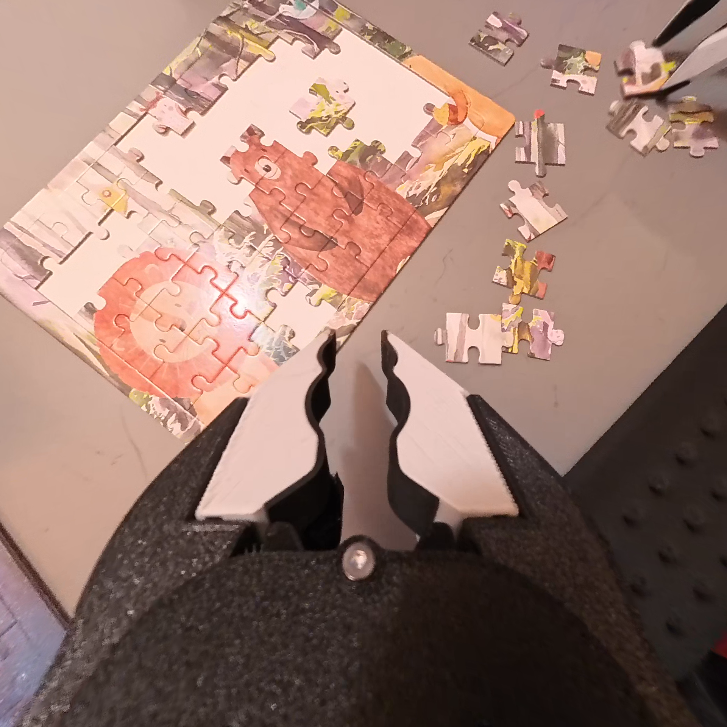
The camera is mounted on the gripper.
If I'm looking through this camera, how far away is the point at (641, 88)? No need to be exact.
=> approx. 21 cm
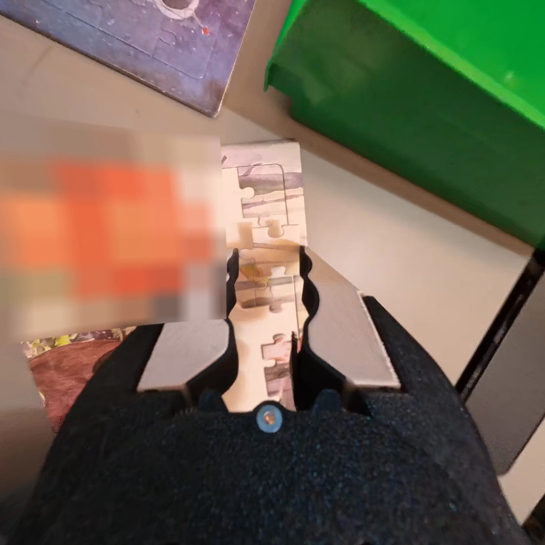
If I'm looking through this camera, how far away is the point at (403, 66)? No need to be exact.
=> approx. 8 cm
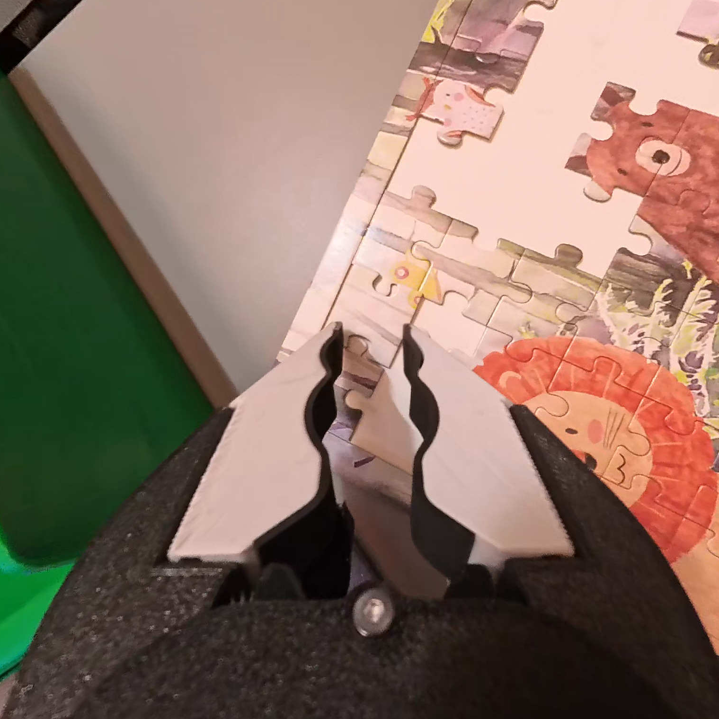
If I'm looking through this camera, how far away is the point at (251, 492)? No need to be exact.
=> approx. 7 cm
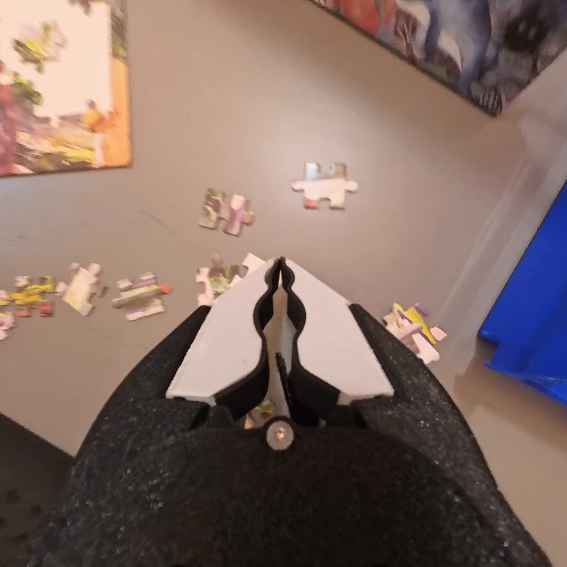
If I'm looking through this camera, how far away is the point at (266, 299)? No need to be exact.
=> approx. 10 cm
